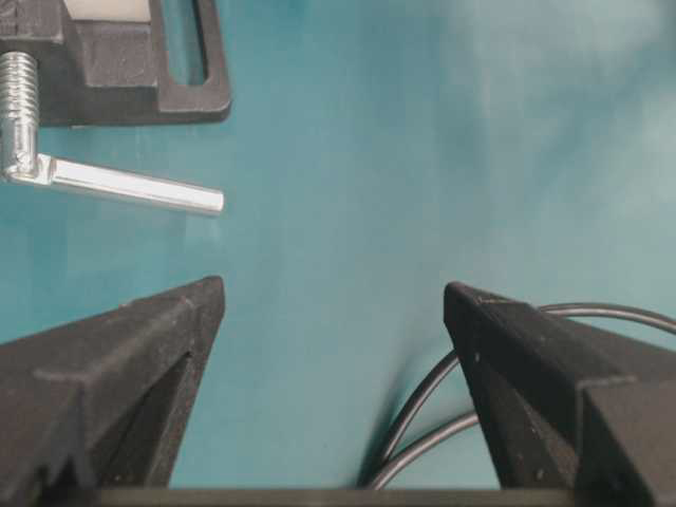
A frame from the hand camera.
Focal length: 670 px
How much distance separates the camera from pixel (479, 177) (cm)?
32.9 cm
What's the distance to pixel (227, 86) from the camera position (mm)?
297 mm
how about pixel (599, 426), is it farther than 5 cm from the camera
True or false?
true
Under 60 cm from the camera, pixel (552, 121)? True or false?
true
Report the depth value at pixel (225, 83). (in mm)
297 mm
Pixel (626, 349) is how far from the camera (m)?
0.108 m
